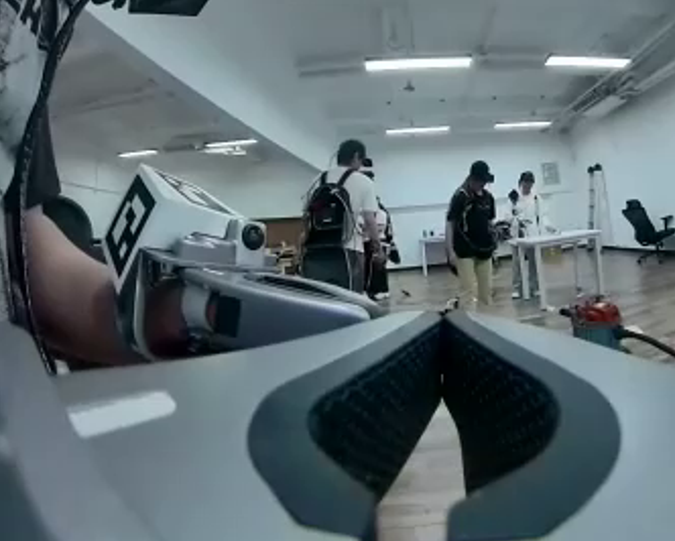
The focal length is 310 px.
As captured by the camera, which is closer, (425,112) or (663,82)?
(663,82)

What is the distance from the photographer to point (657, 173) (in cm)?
294.6

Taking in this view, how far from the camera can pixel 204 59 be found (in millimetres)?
2344

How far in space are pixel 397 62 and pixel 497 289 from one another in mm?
3359

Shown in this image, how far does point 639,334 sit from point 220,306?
6.934 feet

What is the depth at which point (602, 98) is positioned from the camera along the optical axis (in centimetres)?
315.7

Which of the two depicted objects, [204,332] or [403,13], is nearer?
[204,332]

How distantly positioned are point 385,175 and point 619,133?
4534mm

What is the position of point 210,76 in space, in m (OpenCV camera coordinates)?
(-1.243, -1.590, 2.462)

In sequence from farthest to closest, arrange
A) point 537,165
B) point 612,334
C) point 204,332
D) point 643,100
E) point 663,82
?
point 537,165, point 643,100, point 663,82, point 612,334, point 204,332

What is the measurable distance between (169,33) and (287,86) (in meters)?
2.346

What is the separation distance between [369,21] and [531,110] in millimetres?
3569

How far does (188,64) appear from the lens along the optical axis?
2.160 meters

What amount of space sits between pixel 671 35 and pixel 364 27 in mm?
4176

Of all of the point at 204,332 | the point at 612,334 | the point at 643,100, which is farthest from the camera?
the point at 643,100

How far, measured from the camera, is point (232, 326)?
0.176m

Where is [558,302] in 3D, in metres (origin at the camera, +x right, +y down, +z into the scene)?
(2.371, 0.507, 2.971)

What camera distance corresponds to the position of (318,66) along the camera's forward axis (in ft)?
13.343

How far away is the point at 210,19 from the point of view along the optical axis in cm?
228.7

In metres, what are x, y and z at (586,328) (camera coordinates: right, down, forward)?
(1.441, 0.465, 1.545)

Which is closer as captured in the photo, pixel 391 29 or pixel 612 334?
pixel 612 334

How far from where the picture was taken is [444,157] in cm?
524.2

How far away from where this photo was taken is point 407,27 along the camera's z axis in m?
3.052
